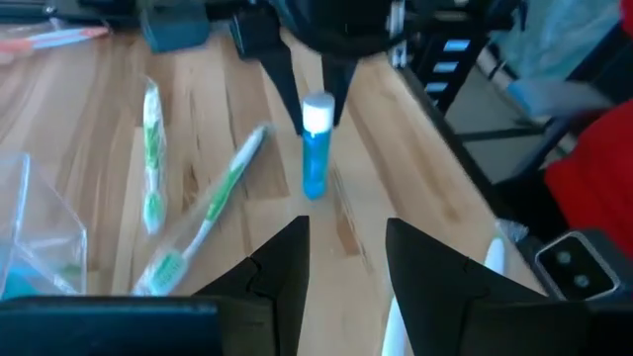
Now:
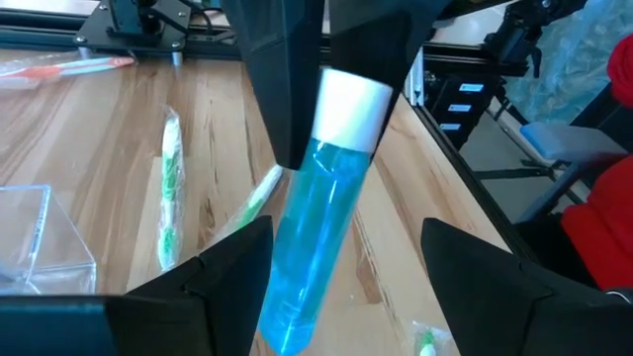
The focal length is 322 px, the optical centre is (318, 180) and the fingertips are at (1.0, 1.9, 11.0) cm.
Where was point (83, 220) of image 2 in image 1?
[70, 190]
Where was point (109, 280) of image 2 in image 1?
[100, 245]
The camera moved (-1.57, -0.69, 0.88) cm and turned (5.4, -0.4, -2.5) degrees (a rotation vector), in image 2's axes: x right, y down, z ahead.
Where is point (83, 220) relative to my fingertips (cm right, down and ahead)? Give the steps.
In image 1: (70, 190)
Lens distortion: small
With the camera's turn undone = (70, 190) rotated by (-5.4, 0.4, 2.5) degrees = (71, 210)
Shift in x = 71 - 83 = -12 px
Pixels from centre = 71 - 318 = -247 px
Depth = (focal length * move right - pixels from centre * move ahead) / shift = (322 * (-1.57) - (-247) * 0.88) / (-12) = (-505.54 - (-217.36)) / (-12) = -288.18 / (-12) = 24.0 cm
Right of the camera ~ -17.8 cm
Down from the camera ~ 3.0 cm
Offset = (right, down, depth) - fingertips = (-17.8, 3.0, 24.0) - (1.0, 1.9, 11.0) = (-18.8, 1.1, 13.0) cm
Is that point where the fingertips would close? no
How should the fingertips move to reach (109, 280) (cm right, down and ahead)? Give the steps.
In image 1: (100, 245)
Lens distortion: small
With the camera's turn undone = (100, 245) rotated by (-5.4, 0.4, 2.5) degrees = (95, 267)
Shift in x = 95 - 109 = -14 px
Pixels from centre = 95 - 318 = -223 px
Depth = (focal length * move right - pixels from centre * move ahead) / shift = (322 * (-1.57) - (-223) * 0.88) / (-14) = (-505.54 - (-196.24)) / (-14) = -309.3 / (-14) = 22.1 cm
Right of the camera ~ -14.6 cm
Down from the camera ~ 6.9 cm
Offset = (right, down, depth) - fingertips = (-14.6, 6.9, 22.1) - (1.0, 1.9, 11.0) = (-15.6, 5.0, 11.1) cm
Is that point where the fingertips would close? no
